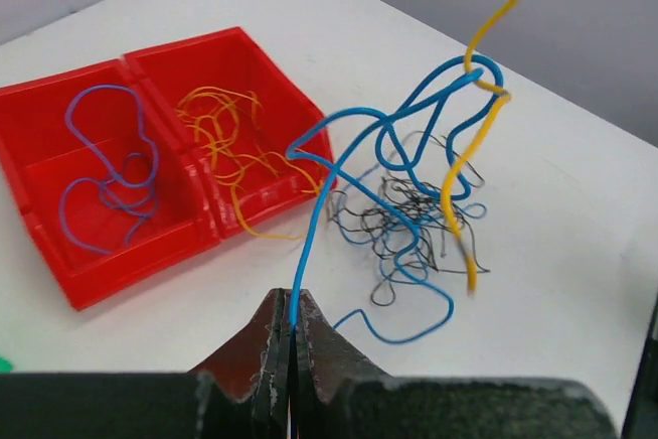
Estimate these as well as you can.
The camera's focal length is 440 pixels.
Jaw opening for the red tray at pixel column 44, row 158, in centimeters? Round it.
12 centimeters

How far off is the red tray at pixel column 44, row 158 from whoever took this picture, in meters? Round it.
0.40 meters

